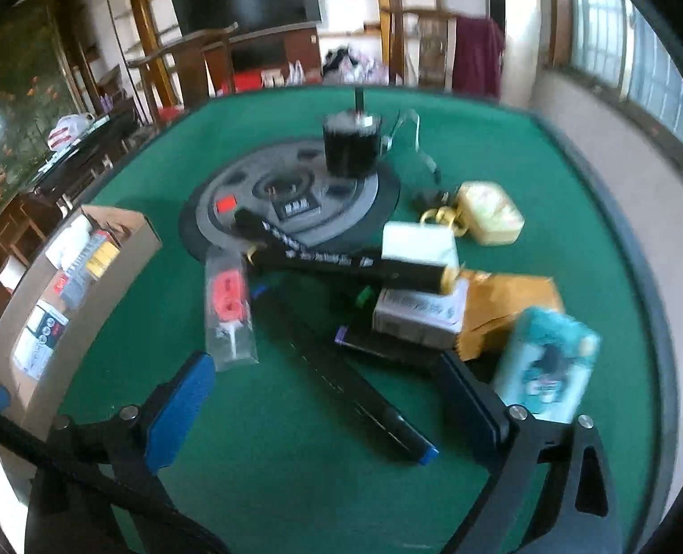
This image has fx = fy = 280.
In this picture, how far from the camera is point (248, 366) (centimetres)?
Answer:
Its depth is about 15.9 cm.
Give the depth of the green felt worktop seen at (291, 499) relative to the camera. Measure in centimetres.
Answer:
Close to 11.0 cm.
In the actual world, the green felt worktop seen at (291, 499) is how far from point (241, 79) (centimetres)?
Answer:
I get 258.8 cm.
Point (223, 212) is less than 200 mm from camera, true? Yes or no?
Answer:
no
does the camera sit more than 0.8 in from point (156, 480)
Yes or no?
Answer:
yes
